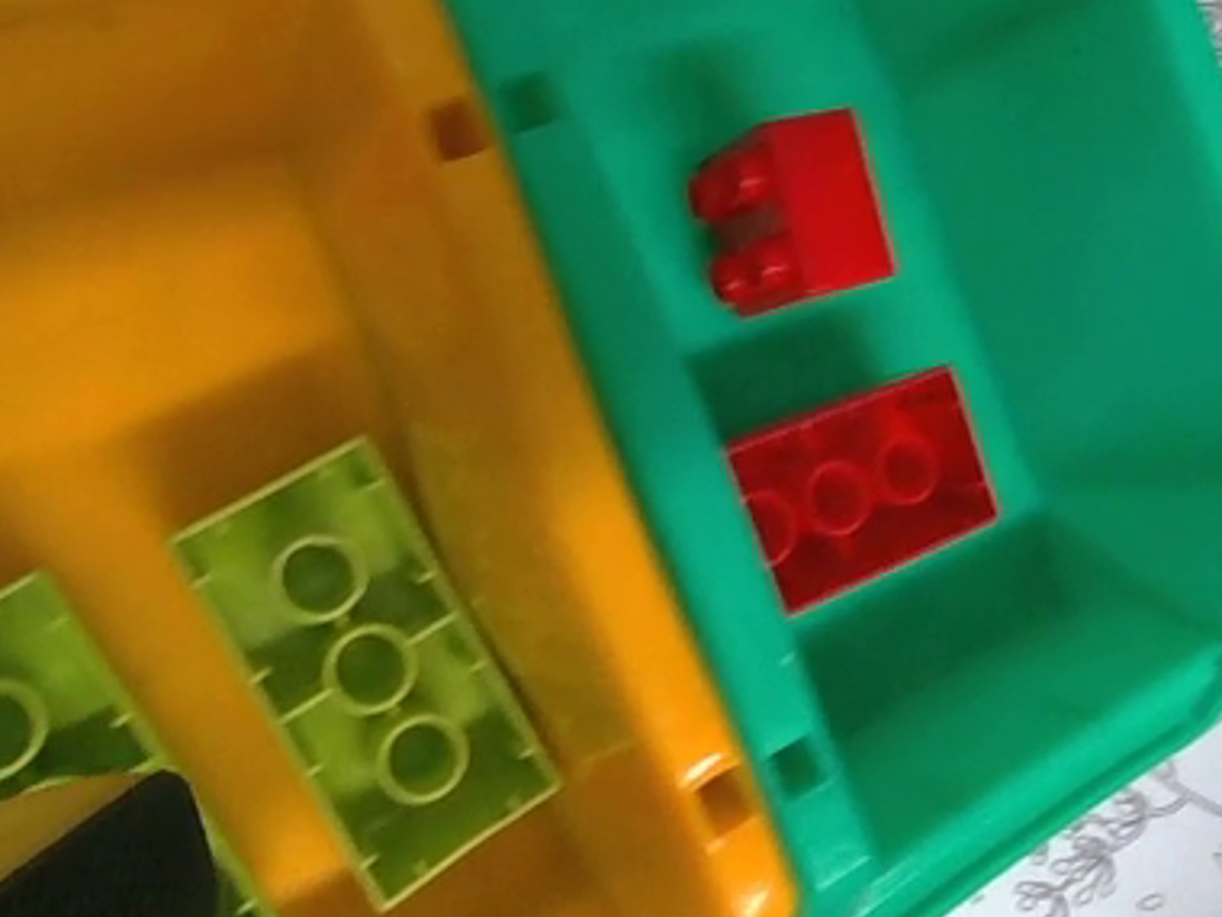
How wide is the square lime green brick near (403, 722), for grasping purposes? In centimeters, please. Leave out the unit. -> 3.1
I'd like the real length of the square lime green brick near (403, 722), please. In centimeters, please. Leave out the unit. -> 6.3
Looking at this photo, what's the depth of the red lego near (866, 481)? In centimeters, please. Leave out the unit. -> 23.0
